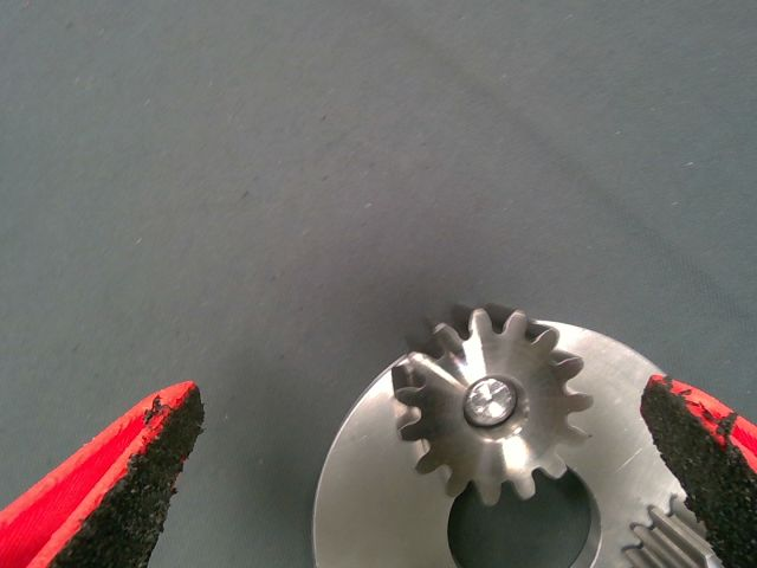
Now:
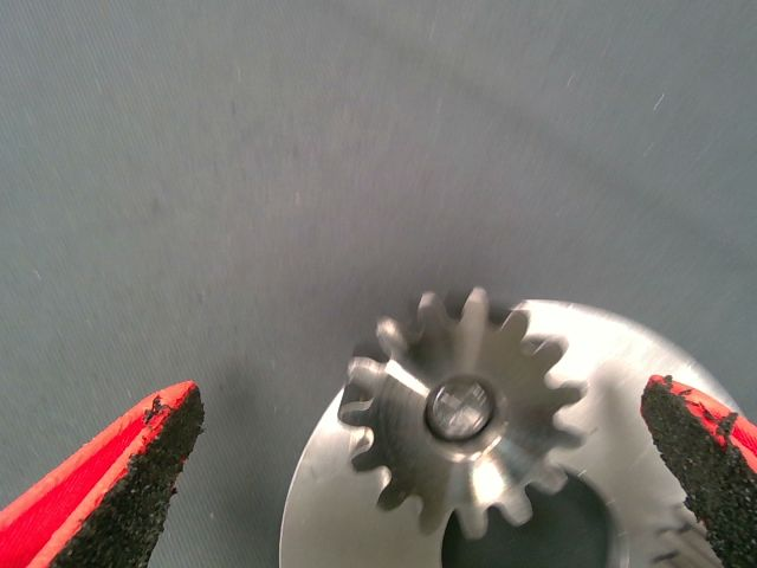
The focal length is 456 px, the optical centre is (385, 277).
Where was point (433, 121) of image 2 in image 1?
[493, 153]
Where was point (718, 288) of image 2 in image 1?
[714, 331]
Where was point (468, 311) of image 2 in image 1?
[512, 326]
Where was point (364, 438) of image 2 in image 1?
[413, 414]
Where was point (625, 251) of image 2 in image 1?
[639, 288]
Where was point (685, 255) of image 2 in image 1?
[690, 298]
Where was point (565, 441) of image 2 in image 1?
[571, 439]
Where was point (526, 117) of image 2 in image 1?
[573, 161]
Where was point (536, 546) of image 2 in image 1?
[526, 524]
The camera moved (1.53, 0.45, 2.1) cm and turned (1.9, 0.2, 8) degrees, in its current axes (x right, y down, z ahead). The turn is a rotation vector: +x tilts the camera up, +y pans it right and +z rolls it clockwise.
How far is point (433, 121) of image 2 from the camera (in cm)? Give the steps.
Match in image 1: (493, 153)
Lens distortion: small
Without the rotation = (493, 153) rotated by (-1.9, -0.2, -8) degrees = (473, 156)
Disparity in x = 473 - 433 = 40 px
Pixels from centre = 473 - 385 = 88 px
Depth = (focal length * move right - pixels from centre * move ahead) / disparity = (456 * 1.53 - 88 * 2.1) / 40 = (697.68 - 184.8) / 40 = 512.88 / 40 = 12.8 cm
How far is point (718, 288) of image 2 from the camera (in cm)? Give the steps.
Match in image 1: (714, 331)
Lens distortion: small
Without the rotation = (714, 331) rotated by (-1.9, -0.2, -8) degrees = (718, 300)
Disparity in y = 300 - 288 = 12 px
Pixels from centre = 300 - 277 = 23 px
Depth = (focal length * move down - pixels from centre * move ahead) / disparity = (456 * 0.45 - 23 * 2.1) / 12 = (205.2 - 48.3) / 12 = 156.9 / 12 = 13.1 cm
